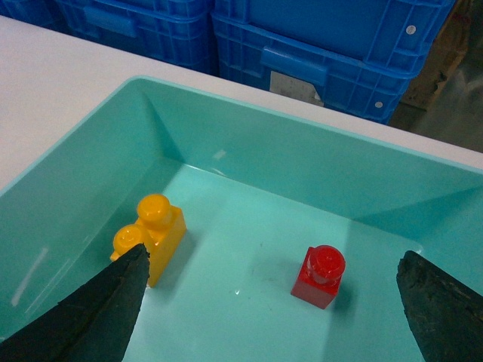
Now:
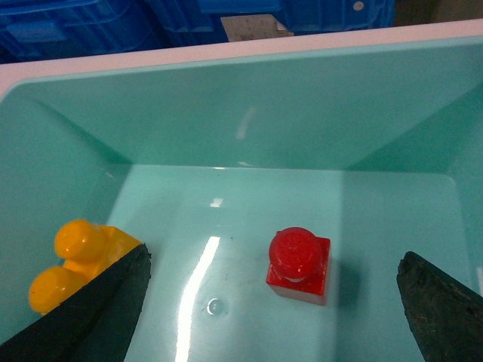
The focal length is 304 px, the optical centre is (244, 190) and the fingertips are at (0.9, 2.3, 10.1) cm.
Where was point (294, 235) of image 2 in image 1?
[330, 250]
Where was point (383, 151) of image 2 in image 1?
[383, 214]
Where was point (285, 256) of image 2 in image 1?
[323, 262]
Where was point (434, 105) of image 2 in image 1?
[428, 195]
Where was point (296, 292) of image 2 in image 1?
[314, 292]
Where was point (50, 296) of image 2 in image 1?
[134, 245]
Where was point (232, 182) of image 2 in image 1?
[264, 203]
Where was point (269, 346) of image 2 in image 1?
[279, 329]
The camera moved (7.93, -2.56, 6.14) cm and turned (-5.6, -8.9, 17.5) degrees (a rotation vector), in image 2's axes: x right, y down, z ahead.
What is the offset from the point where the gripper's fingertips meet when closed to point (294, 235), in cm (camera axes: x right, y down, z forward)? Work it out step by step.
In image 1: (330, 250)
Lens distortion: small
With the camera's turn undone = (330, 250) rotated by (5.6, 8.9, -17.5) degrees = (393, 185)
Shift in x = 393 - 294 = 99 px
Pixels from centre = 393 - 244 = 149 px
Depth = (focal length × move right - pixels from centre × move ahead) / shift = (304 × 7.93 - 149 × 6.14) / 99 = (2410.72 - 914.86) / 99 = 1495.86 / 99 = 15.1 cm
Right of the camera = (x - centre x) × depth / focal length = (294 - 244) × 15.1 / 304 = 2.5 cm
Down from the camera = (y - centre y) × depth / focal length = (235 - 190) × 15.1 / 304 = 2.2 cm
From the fingertips = (right, down, depth) - fingertips = (2.5, 2.2, 15.1) - (0.9, 2.3, 10.1) = (1.6, -0.1, 5.0) cm
Is that point where the fingertips would close? no
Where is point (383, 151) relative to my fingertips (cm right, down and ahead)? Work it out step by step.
In image 1: (383, 214)
Lens distortion: small
With the camera's turn undone = (383, 214) rotated by (5.6, 8.9, -17.5) degrees = (441, 131)
Shift in x = 441 - 383 = 58 px
Pixels from centre = 441 - 244 = 197 px
Depth = (focal length × move right - pixels from centre × move ahead) / shift = (304 × 7.93 - 197 × 6.14) / 58 = (2410.72 - 1209.58) / 58 = 1201.14 / 58 = 20.7 cm
Right of the camera = (x - centre x) × depth / focal length = (383 - 244) × 20.7 / 304 = 9.5 cm
Down from the camera = (y - centre y) × depth / focal length = (151 - 190) × 20.7 / 304 = -2.7 cm
From the fingertips = (right, down, depth) - fingertips = (9.5, -2.7, 20.7) - (0.9, 2.3, 10.1) = (8.6, -5.0, 10.6) cm
Is that point where the fingertips would close? no
